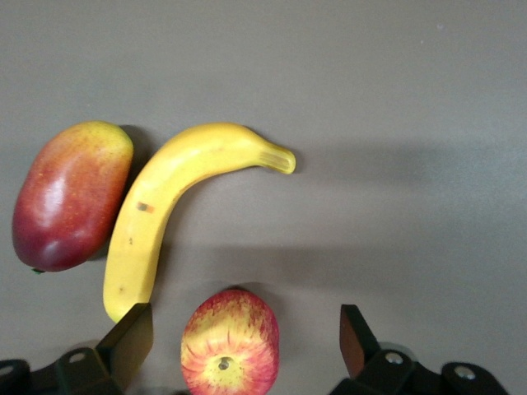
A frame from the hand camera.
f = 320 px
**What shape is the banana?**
It is long and curved, like an arc.

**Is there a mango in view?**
Yes, there is a mango on the left side.

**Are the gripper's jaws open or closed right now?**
The gripper's jaws are open.

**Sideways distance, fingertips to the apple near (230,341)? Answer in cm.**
1.2 cm left.

